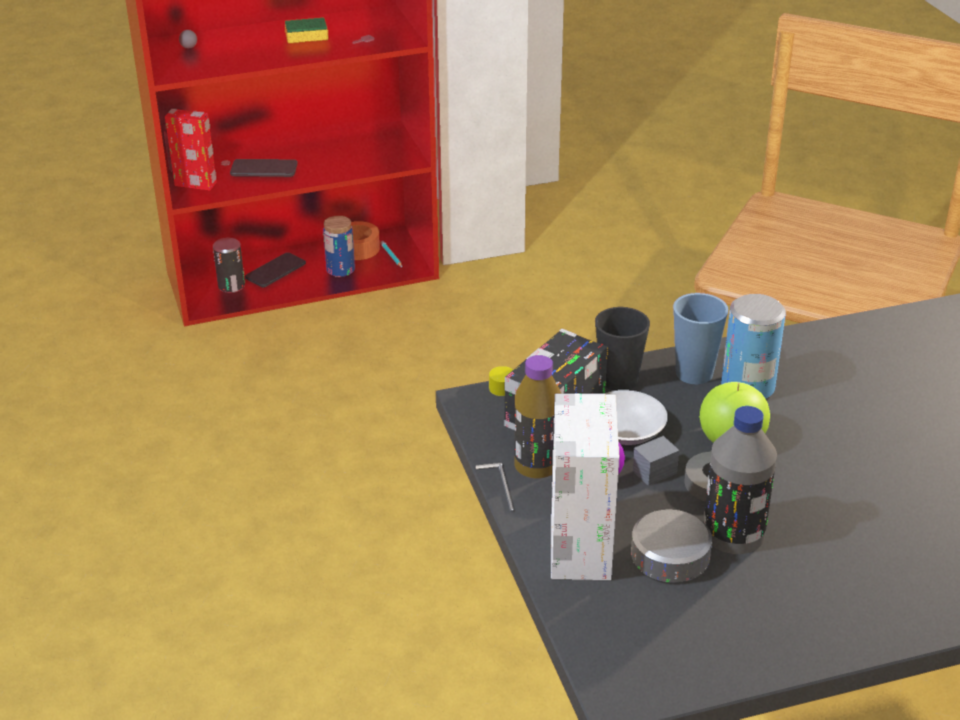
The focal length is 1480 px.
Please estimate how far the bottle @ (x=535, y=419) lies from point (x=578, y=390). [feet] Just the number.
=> 0.4
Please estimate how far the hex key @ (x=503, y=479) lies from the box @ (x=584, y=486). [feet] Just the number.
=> 0.7
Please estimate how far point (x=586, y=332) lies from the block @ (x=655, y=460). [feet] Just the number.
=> 6.0
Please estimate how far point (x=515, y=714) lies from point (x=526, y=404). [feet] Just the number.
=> 3.5
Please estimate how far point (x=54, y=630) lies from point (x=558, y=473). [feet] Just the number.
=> 5.1
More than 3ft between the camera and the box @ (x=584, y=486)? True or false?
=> true
